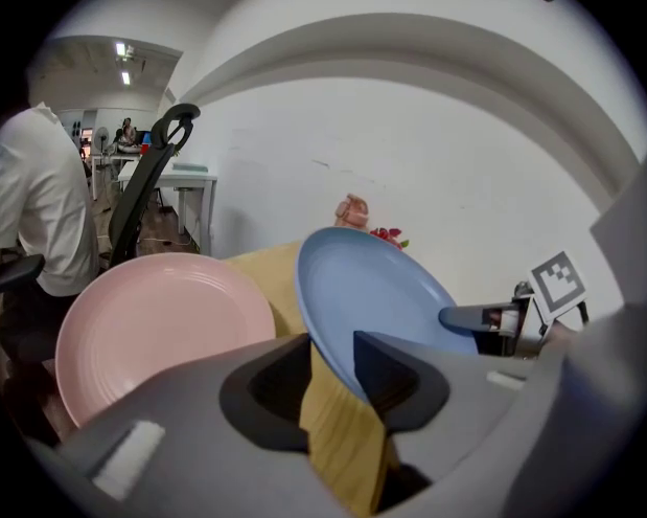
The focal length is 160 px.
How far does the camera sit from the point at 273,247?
39.3 cm

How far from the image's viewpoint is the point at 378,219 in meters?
0.44

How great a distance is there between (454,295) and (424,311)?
33.2cm

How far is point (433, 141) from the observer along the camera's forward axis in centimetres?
31.0

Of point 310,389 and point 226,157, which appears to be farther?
point 226,157

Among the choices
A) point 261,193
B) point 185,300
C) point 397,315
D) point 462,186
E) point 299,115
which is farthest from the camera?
point 261,193

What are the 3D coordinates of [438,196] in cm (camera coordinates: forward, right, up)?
(34.5, 30.7, 16.8)

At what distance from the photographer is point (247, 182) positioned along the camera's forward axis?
0.71 m

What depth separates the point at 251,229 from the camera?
2.505 ft

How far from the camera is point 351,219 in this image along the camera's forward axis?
378 millimetres

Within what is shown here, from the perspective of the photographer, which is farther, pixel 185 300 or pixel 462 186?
pixel 462 186

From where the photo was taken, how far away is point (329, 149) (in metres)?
0.46

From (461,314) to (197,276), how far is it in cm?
36.6

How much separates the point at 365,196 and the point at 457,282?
372 mm

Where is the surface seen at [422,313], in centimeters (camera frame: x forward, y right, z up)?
(16.5, 12.0, -6.6)

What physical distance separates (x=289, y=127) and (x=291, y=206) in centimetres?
33.9

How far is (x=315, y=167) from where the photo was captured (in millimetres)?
508

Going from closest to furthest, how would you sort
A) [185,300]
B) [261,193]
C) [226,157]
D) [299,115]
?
[185,300], [299,115], [261,193], [226,157]

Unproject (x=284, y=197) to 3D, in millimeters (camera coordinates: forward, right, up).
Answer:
(605, -159, 252)

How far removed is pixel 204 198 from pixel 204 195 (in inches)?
0.86

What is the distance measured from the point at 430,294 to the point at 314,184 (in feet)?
1.63

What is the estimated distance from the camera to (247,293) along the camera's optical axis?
0.650 ft

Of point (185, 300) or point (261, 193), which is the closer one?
point (185, 300)
